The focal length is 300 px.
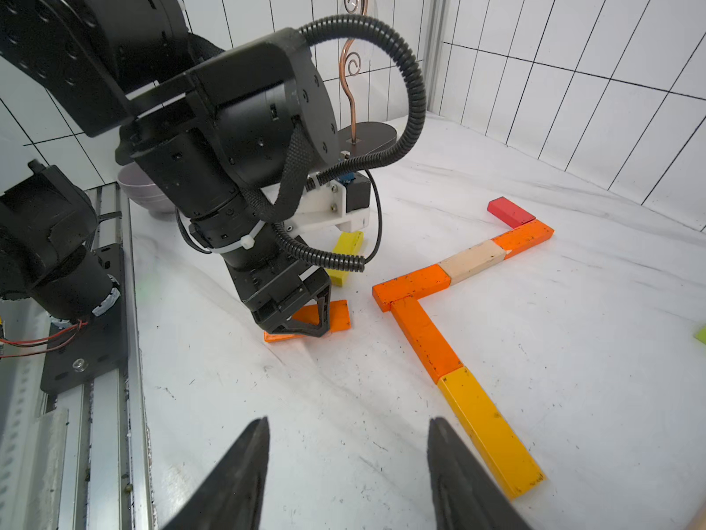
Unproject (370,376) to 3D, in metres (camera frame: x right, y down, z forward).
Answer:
(0.016, 0.100, 0.285)

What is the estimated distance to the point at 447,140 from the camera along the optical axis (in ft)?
2.15

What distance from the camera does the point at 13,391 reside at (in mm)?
278

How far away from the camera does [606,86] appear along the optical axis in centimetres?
47.8

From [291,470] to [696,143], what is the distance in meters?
0.63

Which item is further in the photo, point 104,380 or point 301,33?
point 104,380

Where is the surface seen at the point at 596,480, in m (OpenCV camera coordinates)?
(0.183, 0.151, 0.227)

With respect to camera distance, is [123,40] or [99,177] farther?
[99,177]

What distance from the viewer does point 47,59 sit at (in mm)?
135

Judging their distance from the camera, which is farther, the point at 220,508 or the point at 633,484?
the point at 633,484

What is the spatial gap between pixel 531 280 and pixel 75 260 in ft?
1.68

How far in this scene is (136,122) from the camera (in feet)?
0.52

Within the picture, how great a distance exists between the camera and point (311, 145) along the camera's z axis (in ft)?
0.53

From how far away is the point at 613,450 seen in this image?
24.0 centimetres

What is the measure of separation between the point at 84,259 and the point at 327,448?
306mm

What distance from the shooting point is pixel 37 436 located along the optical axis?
0.822ft

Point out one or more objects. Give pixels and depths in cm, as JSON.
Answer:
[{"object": "amber block", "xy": [488, 431], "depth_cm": 23.9}]

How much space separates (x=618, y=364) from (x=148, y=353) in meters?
0.47
